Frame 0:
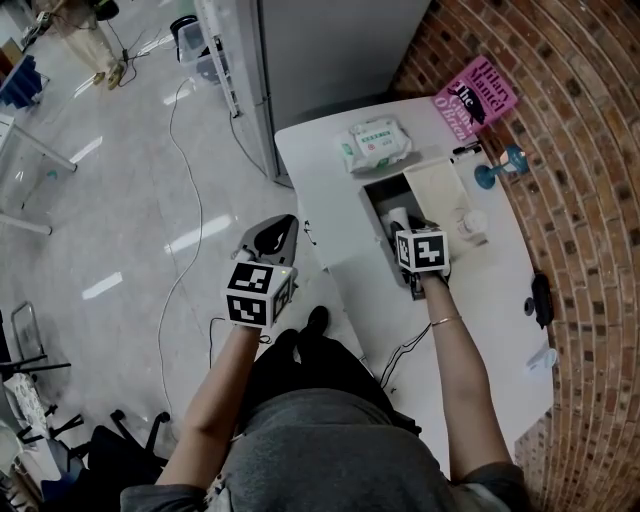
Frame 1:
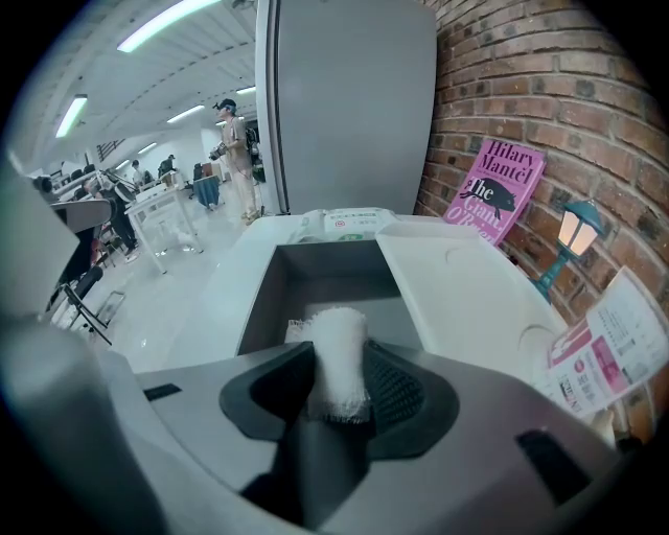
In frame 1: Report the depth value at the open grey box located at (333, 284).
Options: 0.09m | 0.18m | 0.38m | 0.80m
0.18m

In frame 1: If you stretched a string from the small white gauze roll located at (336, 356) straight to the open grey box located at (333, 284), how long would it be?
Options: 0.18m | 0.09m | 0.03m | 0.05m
0.09m

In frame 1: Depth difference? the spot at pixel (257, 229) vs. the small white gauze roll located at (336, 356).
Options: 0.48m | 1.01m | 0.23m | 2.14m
0.23m

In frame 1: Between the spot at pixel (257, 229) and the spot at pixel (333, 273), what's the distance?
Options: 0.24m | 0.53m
0.24m

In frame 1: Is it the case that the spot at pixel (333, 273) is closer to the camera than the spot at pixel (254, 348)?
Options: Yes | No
No

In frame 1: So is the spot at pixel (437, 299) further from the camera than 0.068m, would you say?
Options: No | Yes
Yes

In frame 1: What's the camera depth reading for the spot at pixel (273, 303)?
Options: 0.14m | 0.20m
0.14m

